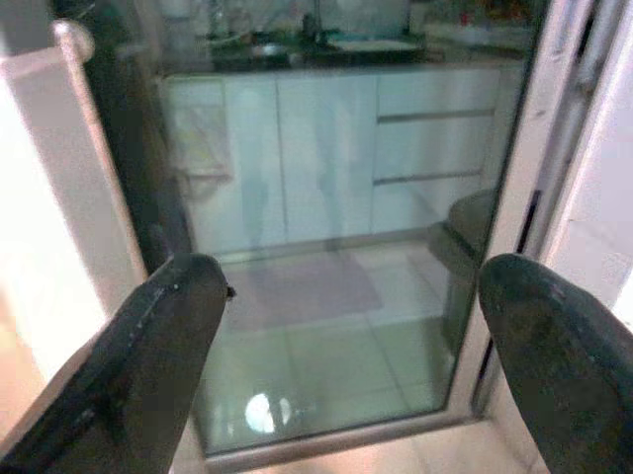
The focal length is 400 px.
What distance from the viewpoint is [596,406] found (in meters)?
0.063

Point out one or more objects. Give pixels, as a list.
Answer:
- mat (303, 285)

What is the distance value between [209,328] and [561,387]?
0.228 feet

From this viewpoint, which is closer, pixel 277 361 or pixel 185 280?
pixel 185 280

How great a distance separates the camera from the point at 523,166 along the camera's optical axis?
64.5 cm

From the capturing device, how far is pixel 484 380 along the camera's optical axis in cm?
89.1

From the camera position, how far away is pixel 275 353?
849 millimetres

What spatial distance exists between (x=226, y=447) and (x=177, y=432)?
91.2cm

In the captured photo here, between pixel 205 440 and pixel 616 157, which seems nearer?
pixel 616 157

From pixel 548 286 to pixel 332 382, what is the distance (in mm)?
870

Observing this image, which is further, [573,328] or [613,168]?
[613,168]

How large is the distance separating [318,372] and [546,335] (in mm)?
849

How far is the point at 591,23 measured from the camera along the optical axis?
1.769ft

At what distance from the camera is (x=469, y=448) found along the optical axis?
0.899 meters

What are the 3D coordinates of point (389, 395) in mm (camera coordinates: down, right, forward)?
(365, 162, 927)

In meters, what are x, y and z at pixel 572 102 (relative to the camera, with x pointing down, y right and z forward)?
(-0.199, 0.373, 0.588)

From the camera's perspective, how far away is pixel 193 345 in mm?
81

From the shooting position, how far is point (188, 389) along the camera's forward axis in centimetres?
8.1
